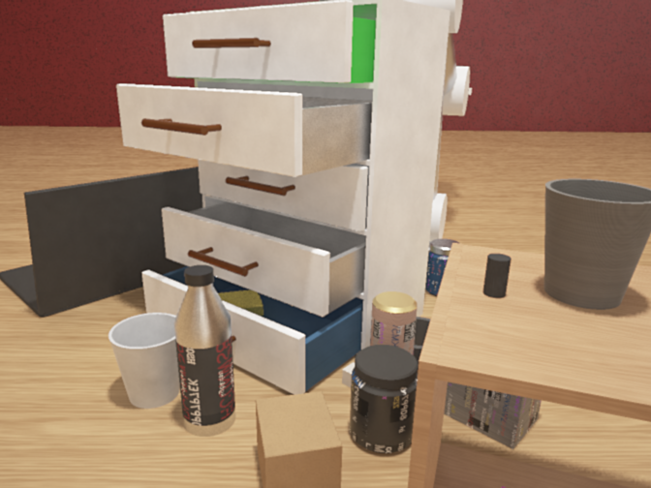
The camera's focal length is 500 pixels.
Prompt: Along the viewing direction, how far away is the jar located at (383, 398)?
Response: 51.4 centimetres

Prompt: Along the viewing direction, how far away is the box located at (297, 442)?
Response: 46.4 centimetres

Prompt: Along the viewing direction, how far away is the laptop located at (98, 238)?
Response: 82.4 centimetres

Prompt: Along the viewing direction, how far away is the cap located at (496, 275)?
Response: 35.7 centimetres

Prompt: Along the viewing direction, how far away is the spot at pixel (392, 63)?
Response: 60.9 centimetres

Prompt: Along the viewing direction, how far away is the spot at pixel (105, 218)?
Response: 81.7 centimetres

